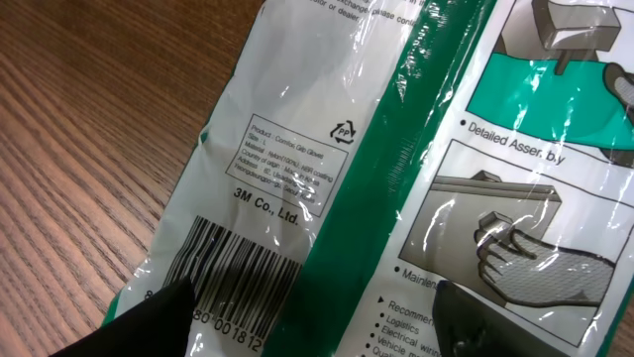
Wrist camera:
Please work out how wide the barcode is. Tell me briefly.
Just about 2.8 cm.

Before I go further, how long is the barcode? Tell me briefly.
Around 3.9 cm long.

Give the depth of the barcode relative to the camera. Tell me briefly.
About 10.3 cm from the camera.

